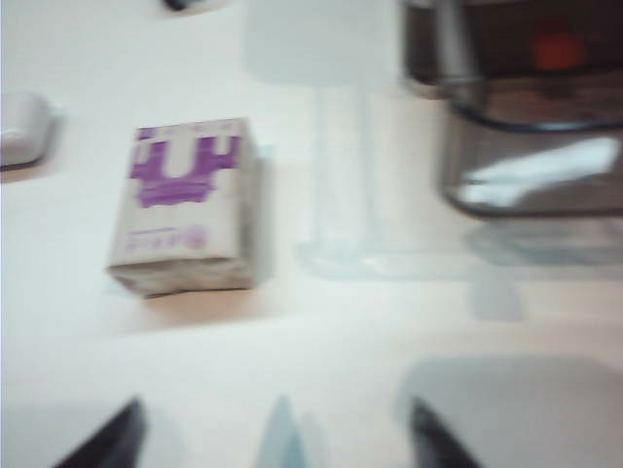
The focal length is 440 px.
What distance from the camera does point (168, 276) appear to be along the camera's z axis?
178 mm

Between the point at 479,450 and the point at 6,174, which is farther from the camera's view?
the point at 6,174

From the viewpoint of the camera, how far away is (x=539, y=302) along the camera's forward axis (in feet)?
0.568

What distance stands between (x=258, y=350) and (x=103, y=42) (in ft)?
0.775

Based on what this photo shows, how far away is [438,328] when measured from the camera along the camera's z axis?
0.172 m

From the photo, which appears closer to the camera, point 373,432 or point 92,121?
point 373,432

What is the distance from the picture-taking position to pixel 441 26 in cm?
19.8

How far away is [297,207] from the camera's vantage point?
0.208 m

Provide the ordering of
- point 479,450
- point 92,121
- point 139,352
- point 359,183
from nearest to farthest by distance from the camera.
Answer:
point 479,450, point 139,352, point 359,183, point 92,121

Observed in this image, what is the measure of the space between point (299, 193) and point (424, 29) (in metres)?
0.094

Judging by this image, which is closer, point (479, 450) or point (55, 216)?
point (479, 450)

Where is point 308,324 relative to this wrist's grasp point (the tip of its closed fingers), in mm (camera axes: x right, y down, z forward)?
(5, -2, 84)

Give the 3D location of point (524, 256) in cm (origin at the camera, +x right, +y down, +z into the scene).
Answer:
(8.4, 0.9, 18.3)

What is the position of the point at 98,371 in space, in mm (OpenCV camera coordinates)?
(-89, 55, 179)

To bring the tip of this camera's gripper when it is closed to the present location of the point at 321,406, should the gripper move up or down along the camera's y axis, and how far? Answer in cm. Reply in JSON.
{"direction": "down", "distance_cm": 2.5}

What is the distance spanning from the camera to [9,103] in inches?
9.40

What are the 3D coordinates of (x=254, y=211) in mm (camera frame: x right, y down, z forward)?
(-31, -11, 206)

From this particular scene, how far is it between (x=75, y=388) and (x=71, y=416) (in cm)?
1.1

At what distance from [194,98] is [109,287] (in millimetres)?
117

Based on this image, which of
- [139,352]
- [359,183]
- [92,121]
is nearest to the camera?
[139,352]

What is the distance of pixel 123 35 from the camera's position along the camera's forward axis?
0.954 ft

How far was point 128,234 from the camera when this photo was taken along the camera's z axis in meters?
0.174

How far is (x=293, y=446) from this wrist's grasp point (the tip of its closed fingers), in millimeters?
72

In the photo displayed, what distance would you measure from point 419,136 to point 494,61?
4.8 centimetres

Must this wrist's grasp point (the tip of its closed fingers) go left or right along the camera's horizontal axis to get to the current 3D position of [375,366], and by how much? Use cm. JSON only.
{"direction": "right", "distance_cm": 3.0}

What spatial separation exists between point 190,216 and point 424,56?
5.37 inches

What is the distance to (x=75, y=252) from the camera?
20.9cm
